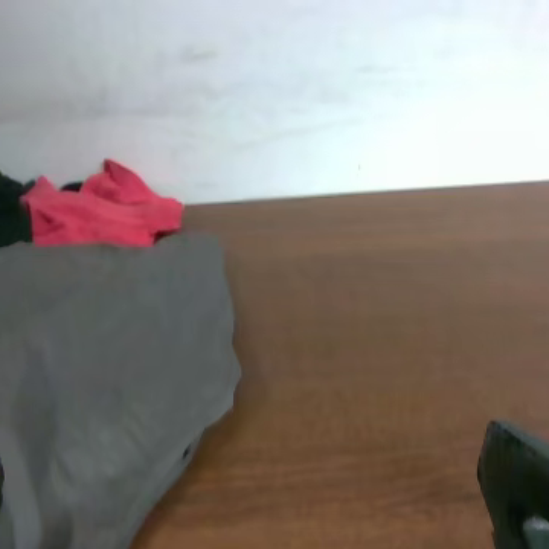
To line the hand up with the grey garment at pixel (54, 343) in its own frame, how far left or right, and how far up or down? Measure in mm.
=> It's 126 millimetres to the left and 114 millimetres down in the gripper's frame.
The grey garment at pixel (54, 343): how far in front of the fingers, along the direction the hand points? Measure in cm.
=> Around 20.6 centimetres forward.
